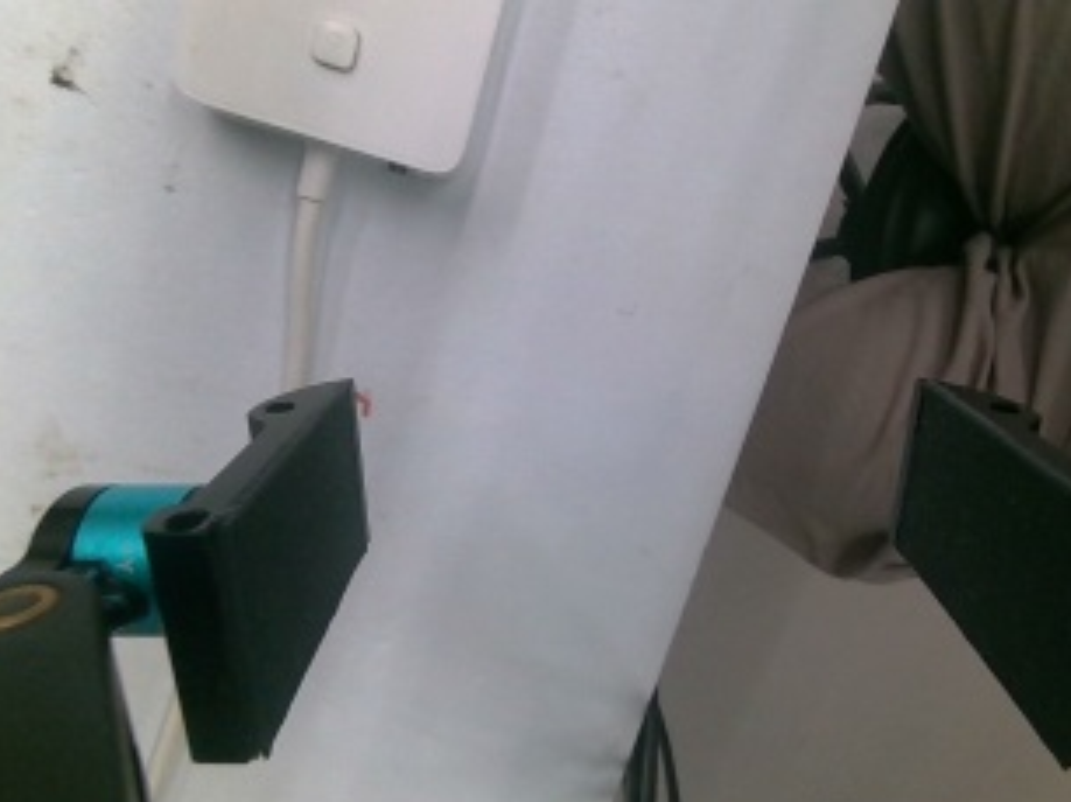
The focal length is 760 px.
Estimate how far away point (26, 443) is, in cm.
25.9
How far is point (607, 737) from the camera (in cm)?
32.0
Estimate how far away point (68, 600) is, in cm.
6.5
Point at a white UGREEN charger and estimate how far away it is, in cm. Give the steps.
Location: (348, 71)
Edge pixels: (180, 87), (481, 87)
Span in pixels = 481 - 180 = 301 px
Real span ~ 8.6 cm
Depth = focal length * real span / span in pixels = 760 * 8.6 / 301 = 21.7 cm
